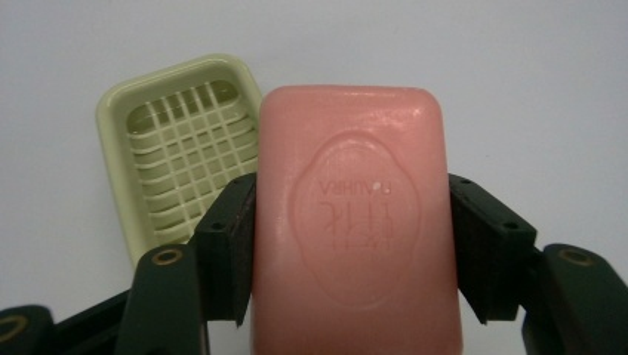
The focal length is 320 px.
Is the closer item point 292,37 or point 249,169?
point 249,169

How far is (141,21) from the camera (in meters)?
0.230

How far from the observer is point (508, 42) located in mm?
238

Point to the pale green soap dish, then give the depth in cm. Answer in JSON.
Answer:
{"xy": [178, 148], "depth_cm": 17.7}

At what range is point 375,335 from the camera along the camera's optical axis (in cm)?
7.4

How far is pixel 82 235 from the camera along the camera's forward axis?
173 millimetres

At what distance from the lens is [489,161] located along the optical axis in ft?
0.660

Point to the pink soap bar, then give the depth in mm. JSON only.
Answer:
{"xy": [354, 215], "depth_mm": 78}

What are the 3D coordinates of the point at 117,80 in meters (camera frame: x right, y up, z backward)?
(-0.130, 0.064, -0.211)

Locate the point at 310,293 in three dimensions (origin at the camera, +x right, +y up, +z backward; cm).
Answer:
(-0.1, -2.7, -7.5)

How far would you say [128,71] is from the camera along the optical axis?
214 mm

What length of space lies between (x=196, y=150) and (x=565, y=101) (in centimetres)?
24.6

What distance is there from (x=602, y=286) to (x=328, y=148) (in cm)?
6.0

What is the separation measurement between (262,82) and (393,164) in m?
0.157

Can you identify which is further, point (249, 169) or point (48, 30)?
point (48, 30)

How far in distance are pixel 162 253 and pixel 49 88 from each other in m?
0.210

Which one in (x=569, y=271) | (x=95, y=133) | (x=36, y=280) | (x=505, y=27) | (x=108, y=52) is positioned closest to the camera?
(x=569, y=271)

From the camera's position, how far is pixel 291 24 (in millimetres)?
235

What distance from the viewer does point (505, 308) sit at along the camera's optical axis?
72 mm
